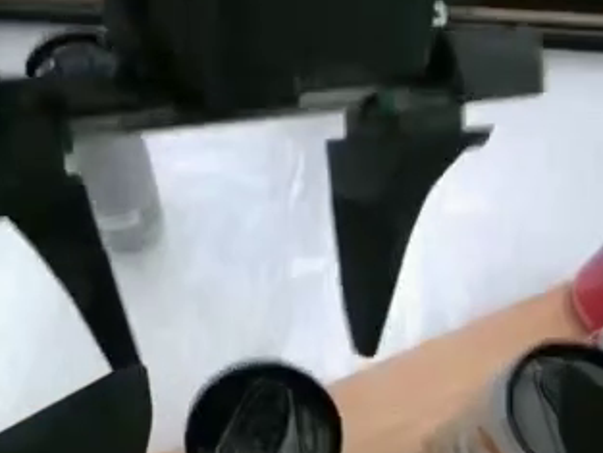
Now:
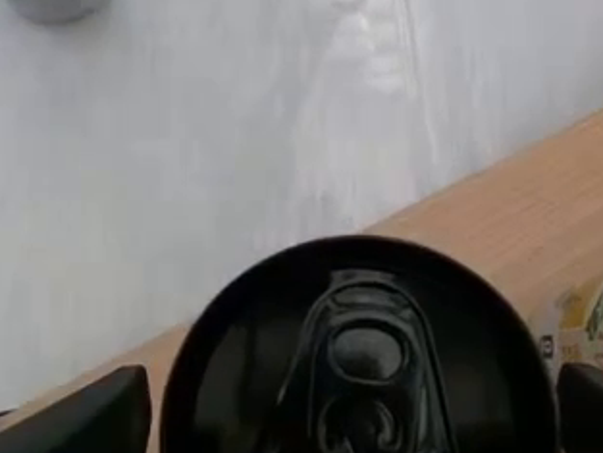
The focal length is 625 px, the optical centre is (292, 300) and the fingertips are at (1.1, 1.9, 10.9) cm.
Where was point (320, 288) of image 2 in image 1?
[250, 385]
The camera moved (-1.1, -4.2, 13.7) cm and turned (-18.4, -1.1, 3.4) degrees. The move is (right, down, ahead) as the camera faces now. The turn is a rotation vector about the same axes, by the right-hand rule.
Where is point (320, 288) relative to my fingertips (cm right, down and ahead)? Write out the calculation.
In image 1: (250, 385)
Lens distortion: small
Without the rotation = (250, 385) rotated by (18.4, 1.1, -3.4) degrees = (261, 185)
Parallax in y = 185 - 288 = -103 px
Pixels from centre = 185 - 300 = -115 px
Depth = (focal length * move down - pixels from centre * move ahead) / parallax = (625 * (-4.2) - (-115) * 13.7) / (-103) = (-2625 - (-1575.5)) / (-103) = -1049.5 / (-103) = 10.2 cm
Right of the camera = (x - centre x) * depth / focal length = (320 - 292) * 10.2 / 625 = 0.5 cm
Down from the camera = (y - centre y) * depth / focal length = (288 - 300) * 10.2 / 625 = -0.2 cm
From the fingertips = (right, down, depth) - fingertips = (0.5, -0.2, 10.2) - (1.1, 1.9, 10.9) = (-0.6, -2.1, -0.7) cm
Between the fingers? no
